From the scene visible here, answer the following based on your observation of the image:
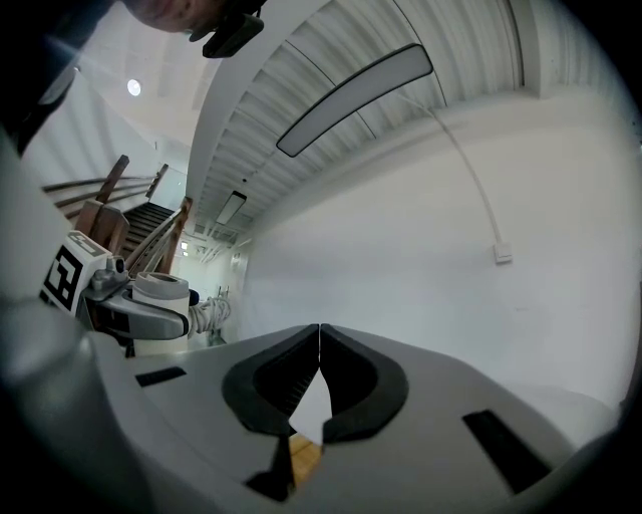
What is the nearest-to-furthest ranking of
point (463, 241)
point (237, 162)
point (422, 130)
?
point (463, 241)
point (422, 130)
point (237, 162)

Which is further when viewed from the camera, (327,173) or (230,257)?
(230,257)

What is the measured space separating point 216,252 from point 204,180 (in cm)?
197.2

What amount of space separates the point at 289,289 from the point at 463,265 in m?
1.004

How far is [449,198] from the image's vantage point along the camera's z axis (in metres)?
0.520

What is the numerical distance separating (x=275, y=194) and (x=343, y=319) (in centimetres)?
135.1

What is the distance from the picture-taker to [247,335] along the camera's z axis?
1317mm

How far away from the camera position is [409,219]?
2.065 feet

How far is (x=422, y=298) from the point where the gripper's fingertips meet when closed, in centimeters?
59.7

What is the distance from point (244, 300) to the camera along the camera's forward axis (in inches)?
59.36

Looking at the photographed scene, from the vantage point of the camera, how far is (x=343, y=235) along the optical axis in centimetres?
85.9

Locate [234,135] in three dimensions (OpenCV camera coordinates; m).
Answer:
(-0.645, -0.863, 0.828)

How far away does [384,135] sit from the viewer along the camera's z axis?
0.829 meters

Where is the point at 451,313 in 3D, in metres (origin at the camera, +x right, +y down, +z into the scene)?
(0.477, 0.218, 0.449)

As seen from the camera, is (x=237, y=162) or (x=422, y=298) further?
(x=237, y=162)

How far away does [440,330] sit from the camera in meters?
0.460

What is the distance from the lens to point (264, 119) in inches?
30.30

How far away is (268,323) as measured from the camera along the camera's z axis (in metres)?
1.130

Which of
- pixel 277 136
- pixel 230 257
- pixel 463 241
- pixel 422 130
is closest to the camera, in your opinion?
pixel 463 241

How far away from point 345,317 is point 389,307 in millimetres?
231

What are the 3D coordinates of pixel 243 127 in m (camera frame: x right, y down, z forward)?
(-0.558, -0.879, 0.794)

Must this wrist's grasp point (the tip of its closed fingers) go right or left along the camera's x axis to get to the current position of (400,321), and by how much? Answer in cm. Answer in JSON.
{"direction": "right", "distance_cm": 32.7}

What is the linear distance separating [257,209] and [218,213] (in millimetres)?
577

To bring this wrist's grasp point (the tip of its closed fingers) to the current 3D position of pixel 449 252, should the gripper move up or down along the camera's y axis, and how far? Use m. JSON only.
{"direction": "up", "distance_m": 0.064}

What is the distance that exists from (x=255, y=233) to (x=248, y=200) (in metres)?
0.393

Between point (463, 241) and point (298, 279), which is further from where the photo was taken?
point (298, 279)

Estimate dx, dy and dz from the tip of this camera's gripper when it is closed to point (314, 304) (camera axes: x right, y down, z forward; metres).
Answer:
(-0.050, 0.241, 0.771)
